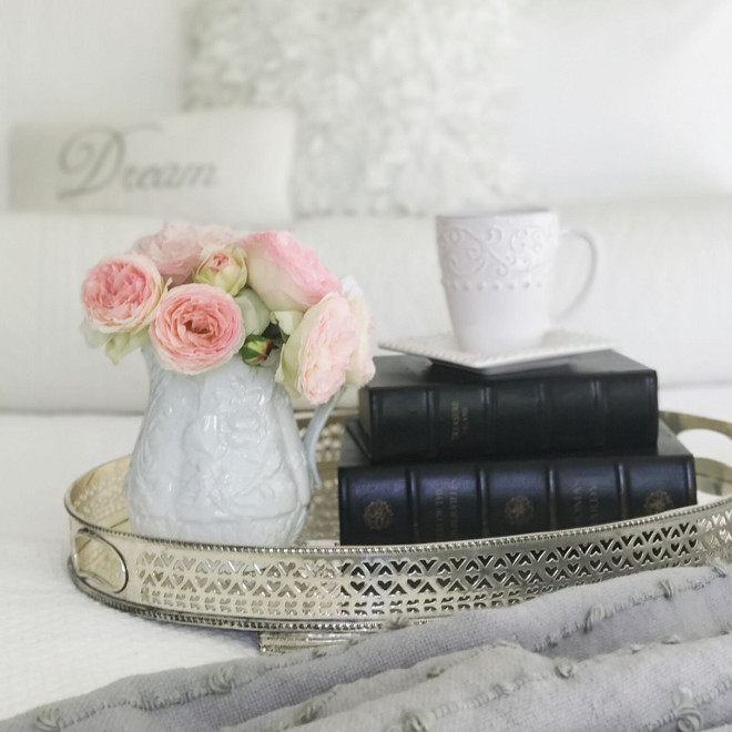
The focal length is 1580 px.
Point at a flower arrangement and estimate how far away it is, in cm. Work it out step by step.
Location: (231, 308)
Endpoints: (84, 280), (368, 333)
Span in the image = √((368 − 84)² + (333 − 280)²) = 289 px
Actual span ≈ 18.2 cm
Depth = focal length × actual span / span in the image = 1580 × 18.2 / 289 = 99.5 cm
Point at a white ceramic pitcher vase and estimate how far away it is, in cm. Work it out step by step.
Location: (220, 458)
Endpoints: (149, 400), (302, 525)
Span in the image = √((302 − 149)² + (525 − 400)²) = 198 px
Actual span ≈ 12.8 cm
Depth = focal length × actual span / span in the image = 1580 × 12.8 / 198 = 102.1 cm
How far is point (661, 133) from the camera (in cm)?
190.9
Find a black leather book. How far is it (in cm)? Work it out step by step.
Location: (505, 494)
Endpoints: (338, 504), (694, 480)
Span in the image = √((694 − 338)² + (504 − 480)²) = 357 px
Actual span ≈ 23.2 cm
Depth = focal length × actual span / span in the image = 1580 × 23.2 / 357 = 102.7 cm
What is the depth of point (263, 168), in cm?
179.4
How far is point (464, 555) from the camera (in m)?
0.96
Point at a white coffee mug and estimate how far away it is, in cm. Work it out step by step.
Location: (505, 276)
Endpoints: (475, 352), (532, 209)
Span in the image = √((532 − 475)² + (352 − 209)²) = 154 px
Actual span ≈ 11.2 cm
Depth = focal length × actual span / span in the image = 1580 × 11.2 / 154 = 114.9 cm
